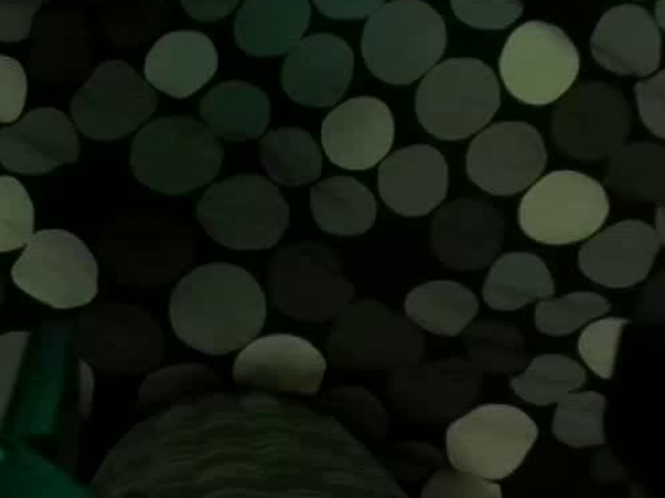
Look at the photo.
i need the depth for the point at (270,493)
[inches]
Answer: 16.4 in
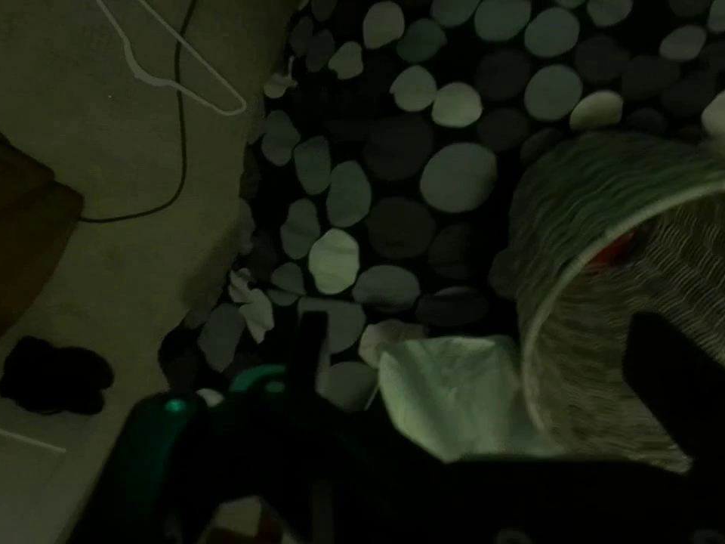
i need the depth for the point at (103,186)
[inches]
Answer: 54.8 in
